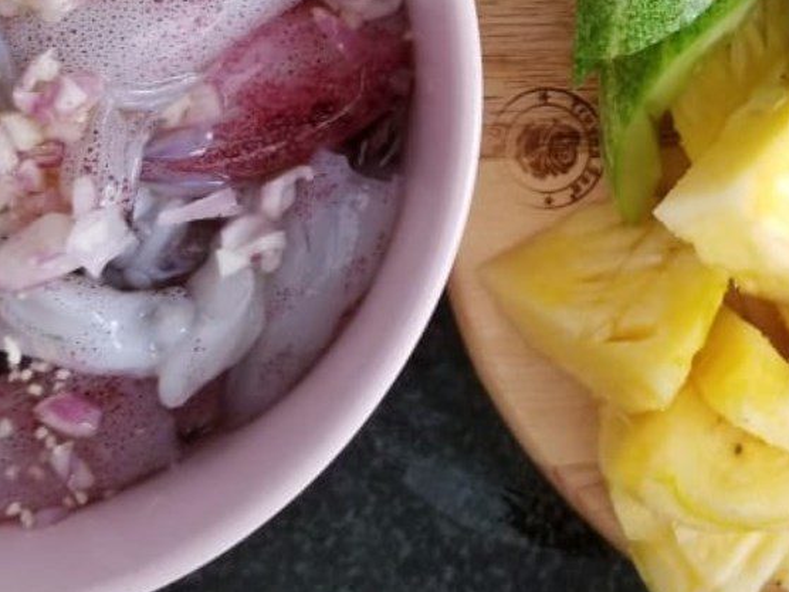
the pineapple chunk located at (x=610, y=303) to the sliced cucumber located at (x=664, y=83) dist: 46 millimetres.
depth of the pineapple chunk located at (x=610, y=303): 457 millimetres.
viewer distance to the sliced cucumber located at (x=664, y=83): 456 millimetres.
